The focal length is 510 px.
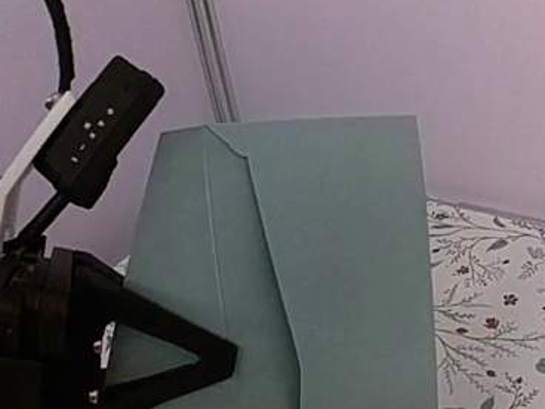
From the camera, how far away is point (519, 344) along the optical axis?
43.6cm

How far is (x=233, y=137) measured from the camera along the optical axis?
0.20 m

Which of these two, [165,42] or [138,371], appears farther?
[165,42]

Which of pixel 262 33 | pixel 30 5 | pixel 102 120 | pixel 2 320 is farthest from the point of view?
pixel 262 33

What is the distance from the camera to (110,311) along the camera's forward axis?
0.17 metres

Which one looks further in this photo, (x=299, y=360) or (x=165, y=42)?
(x=165, y=42)

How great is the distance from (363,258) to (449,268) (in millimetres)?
363

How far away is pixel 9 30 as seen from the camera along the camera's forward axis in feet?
1.85

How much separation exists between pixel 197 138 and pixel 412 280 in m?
0.12

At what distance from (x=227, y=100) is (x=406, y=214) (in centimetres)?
66.7

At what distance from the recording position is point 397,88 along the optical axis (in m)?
0.64

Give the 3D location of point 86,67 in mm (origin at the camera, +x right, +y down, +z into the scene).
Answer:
(-267, -191, 669)

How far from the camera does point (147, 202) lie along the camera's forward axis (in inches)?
7.59

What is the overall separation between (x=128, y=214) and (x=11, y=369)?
654 millimetres

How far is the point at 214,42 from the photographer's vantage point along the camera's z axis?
2.648 ft

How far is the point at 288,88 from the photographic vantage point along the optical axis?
2.515ft

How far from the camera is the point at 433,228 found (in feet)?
2.03

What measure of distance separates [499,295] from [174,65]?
59.1 centimetres

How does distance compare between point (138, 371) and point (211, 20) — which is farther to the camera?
point (211, 20)

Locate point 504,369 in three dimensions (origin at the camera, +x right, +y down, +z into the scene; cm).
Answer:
(21.2, 15.6, 41.8)

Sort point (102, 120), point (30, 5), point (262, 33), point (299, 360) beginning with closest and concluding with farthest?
1. point (102, 120)
2. point (299, 360)
3. point (30, 5)
4. point (262, 33)

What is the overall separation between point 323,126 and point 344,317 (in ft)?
0.29

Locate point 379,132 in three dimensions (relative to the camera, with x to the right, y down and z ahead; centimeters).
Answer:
(4.9, -3.3, 22.6)
